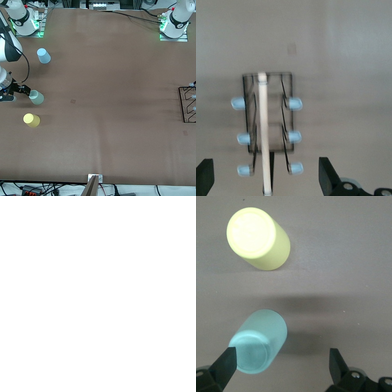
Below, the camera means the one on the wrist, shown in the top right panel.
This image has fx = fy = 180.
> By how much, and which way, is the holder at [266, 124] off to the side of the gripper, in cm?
Left 1.1 cm
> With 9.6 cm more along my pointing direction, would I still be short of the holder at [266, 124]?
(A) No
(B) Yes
B
